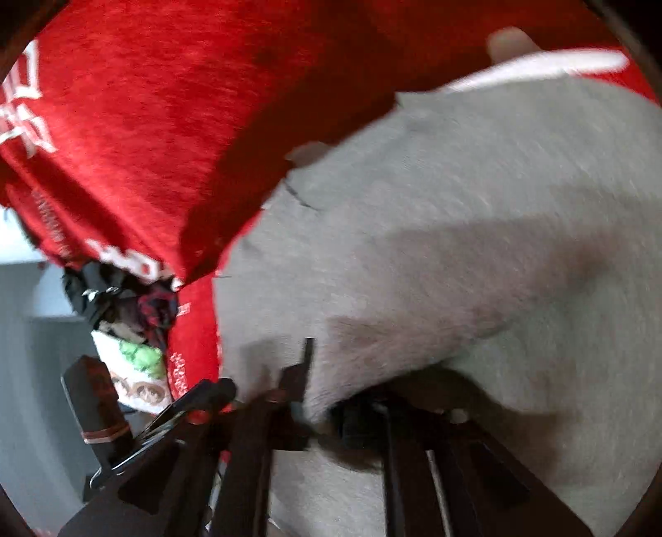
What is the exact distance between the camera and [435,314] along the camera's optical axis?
10.1 cm

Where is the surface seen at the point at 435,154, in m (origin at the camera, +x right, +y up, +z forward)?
(0.056, 0.064, 0.109)

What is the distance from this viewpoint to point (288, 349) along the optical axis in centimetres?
17.8

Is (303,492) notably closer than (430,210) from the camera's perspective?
No

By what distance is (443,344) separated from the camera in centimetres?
9.6

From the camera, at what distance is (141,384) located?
609 mm

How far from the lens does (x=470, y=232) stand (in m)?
0.092

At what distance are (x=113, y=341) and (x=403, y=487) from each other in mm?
899

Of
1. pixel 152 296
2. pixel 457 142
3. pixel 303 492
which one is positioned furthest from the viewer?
pixel 152 296

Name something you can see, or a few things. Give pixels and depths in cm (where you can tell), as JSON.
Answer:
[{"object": "grey floor", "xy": [37, 371]}, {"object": "garment", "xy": [476, 215], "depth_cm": 9.0}]

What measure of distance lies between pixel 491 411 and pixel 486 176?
9.8 centimetres

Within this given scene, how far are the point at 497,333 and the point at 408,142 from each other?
0.109 metres

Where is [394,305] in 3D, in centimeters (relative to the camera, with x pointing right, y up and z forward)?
(3.3, -1.2, 11.8)

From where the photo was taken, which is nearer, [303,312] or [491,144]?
[491,144]

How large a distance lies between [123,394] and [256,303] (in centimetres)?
79.8

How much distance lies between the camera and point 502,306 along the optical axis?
80 millimetres

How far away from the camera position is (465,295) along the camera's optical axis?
0.092m

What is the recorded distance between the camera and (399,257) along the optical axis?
120 millimetres
